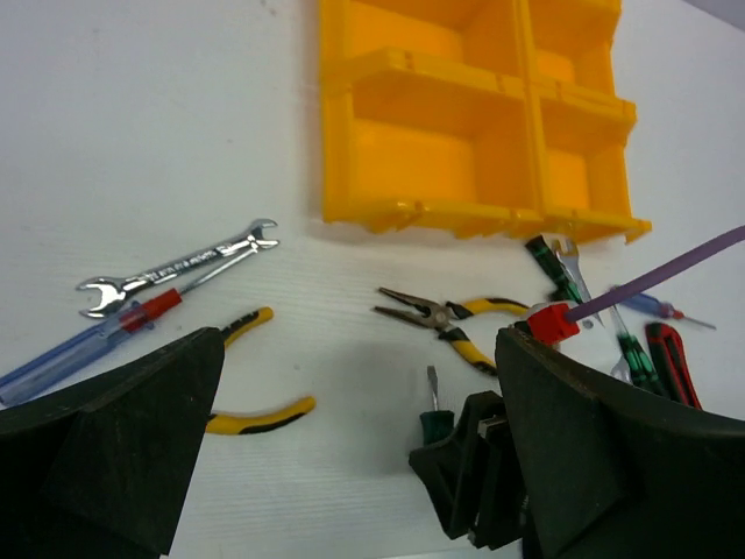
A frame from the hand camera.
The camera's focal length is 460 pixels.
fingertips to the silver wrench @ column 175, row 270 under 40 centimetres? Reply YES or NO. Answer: YES
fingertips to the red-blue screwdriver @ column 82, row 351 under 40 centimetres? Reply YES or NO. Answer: YES
